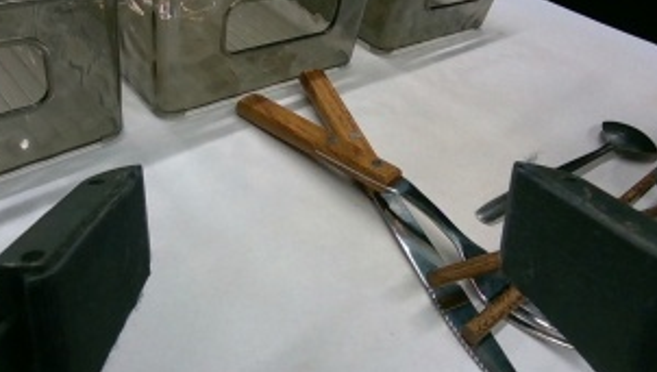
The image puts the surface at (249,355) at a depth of 16 cm.
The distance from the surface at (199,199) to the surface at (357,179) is 7 cm.
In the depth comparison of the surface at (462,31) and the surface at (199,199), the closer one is the surface at (199,199).
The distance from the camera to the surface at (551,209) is 9 cm.
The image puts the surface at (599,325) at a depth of 8 cm.
